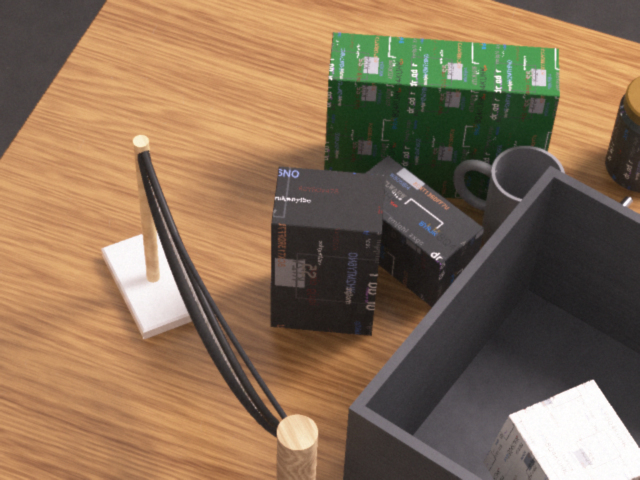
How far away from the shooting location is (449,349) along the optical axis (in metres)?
1.380

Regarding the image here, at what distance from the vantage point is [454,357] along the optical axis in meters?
1.409

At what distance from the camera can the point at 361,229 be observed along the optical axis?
1365 mm

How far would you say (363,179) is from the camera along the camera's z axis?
1398mm

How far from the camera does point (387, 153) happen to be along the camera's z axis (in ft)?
5.052

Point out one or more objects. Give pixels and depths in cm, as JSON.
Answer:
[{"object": "box", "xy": [325, 250], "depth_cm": 138.9}]

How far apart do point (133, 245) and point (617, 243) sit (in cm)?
44.8

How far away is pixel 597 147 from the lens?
1.632 metres

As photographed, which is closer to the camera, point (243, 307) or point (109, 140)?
point (243, 307)

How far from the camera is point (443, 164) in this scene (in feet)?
5.074

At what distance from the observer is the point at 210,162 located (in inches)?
63.23

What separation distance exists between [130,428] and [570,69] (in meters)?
0.610

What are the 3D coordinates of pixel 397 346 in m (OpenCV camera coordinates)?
(0.070, 0.097, 1.482)

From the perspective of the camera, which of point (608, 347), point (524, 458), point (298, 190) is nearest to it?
point (524, 458)

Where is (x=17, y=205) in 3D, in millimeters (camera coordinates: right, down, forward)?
(-291, -33, 1567)

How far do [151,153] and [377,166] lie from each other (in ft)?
0.788

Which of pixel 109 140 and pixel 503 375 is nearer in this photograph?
pixel 503 375

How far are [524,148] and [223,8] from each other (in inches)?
15.83
